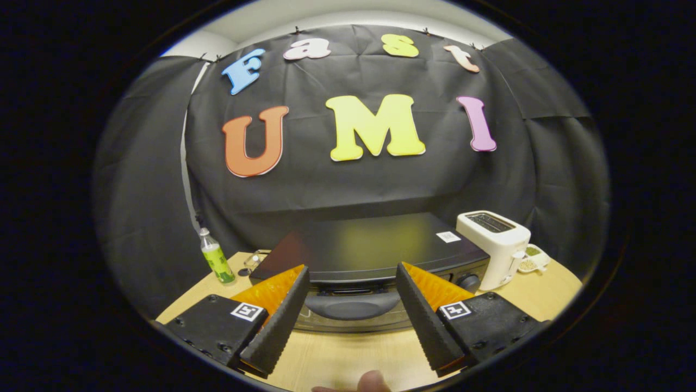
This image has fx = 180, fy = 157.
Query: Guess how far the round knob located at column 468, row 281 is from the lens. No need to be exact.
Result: about 0.17 metres
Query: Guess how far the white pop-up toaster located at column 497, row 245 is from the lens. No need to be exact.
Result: about 0.23 metres
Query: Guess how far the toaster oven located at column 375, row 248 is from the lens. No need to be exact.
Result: about 0.25 metres
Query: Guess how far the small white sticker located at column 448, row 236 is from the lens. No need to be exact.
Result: about 0.25 metres
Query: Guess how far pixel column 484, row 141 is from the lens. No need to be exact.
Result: about 0.54 metres
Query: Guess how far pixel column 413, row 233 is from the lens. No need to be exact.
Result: about 0.28 metres
